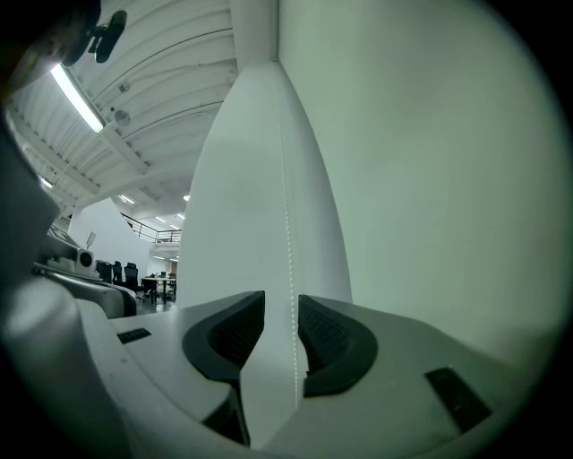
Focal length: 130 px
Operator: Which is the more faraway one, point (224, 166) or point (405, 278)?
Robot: Point (224, 166) is further.
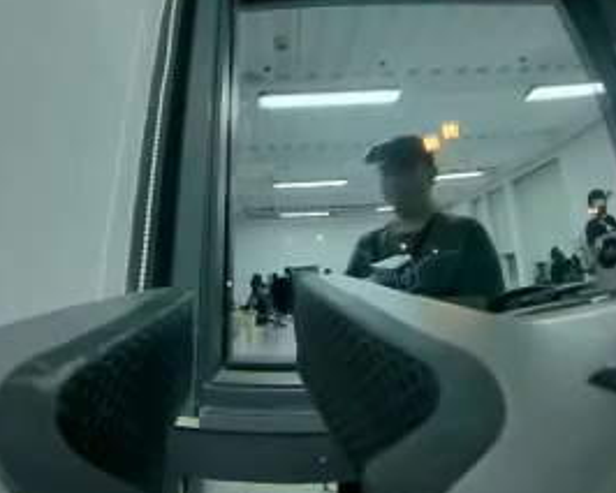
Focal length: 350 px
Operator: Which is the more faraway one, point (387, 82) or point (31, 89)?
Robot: Point (387, 82) is further.
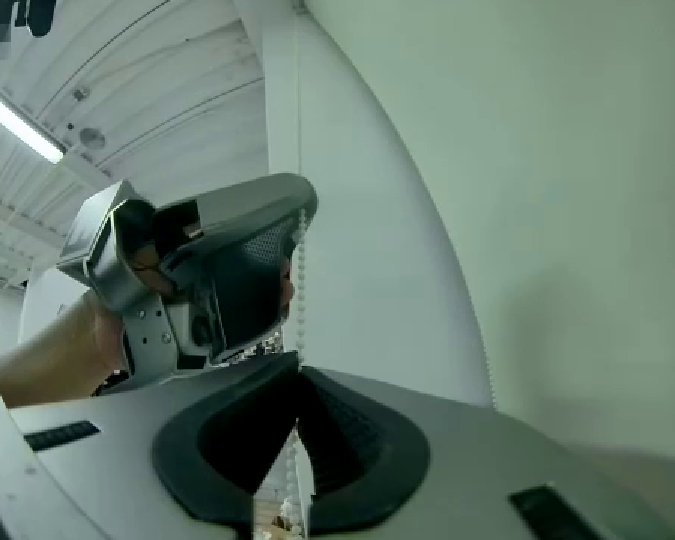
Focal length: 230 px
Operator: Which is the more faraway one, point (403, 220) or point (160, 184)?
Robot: Point (160, 184) is further.
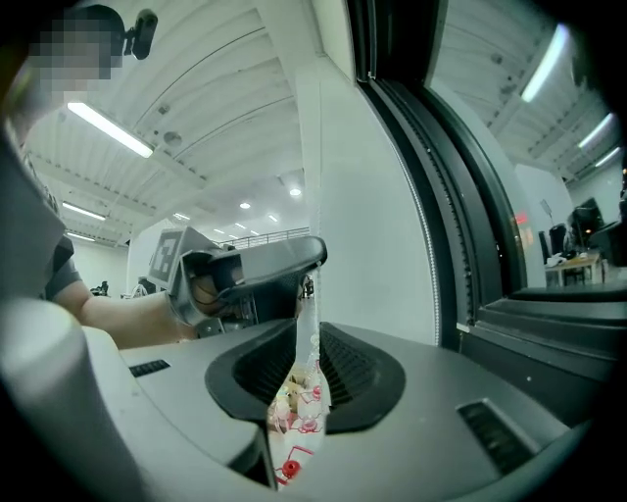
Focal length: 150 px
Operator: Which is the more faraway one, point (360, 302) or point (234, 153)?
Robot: Point (234, 153) is further.
